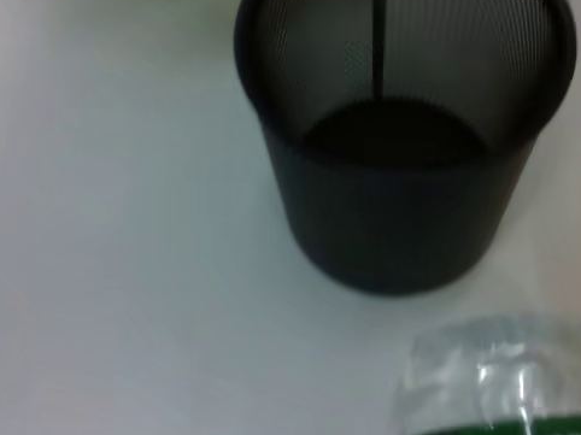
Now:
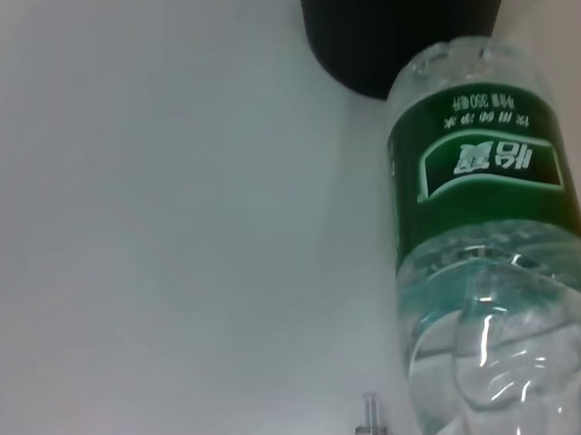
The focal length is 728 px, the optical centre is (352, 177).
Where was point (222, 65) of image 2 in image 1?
[187, 257]
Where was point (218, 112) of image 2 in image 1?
[179, 316]
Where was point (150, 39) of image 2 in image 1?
[106, 224]
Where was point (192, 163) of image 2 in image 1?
[144, 380]
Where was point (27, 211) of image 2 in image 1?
out of view
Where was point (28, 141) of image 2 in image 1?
out of view
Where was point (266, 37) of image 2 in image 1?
[240, 224]
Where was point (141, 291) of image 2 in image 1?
out of view
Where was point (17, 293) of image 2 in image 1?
out of view
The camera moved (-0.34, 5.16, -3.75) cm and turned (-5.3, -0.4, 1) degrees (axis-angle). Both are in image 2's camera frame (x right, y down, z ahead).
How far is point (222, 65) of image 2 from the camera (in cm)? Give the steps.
Same point in image 1: (187, 257)
Lens distortion: small
Corrected for the turn = (187, 257) rotated by (5.3, 0.4, -1) degrees = (194, 192)
Shift in y = 192 - 65 = 127 px
Pixels from centre = 192 - 177 = 15 px
Depth = (focal length * move down - pixels from centre * move ahead) / shift = (728 * 5.16 - 15 * (-3.75)) / 127 = (3756.48 - (-56.25)) / 127 = 3812.73 / 127 = 30.0 cm
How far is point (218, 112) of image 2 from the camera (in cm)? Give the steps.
Same point in image 1: (179, 316)
Lens distortion: small
Corrected for the turn = (179, 316) rotated by (5.3, 0.4, -1) degrees = (188, 250)
Shift in y = 250 - 112 = 138 px
Pixels from centre = 250 - 177 = 73 px
Depth = (focal length * move down - pixels from centre * move ahead) / shift = (728 * 5.16 - 73 * (-3.75)) / 138 = (3756.48 - (-273.75)) / 138 = 4030.23 / 138 = 29.2 cm
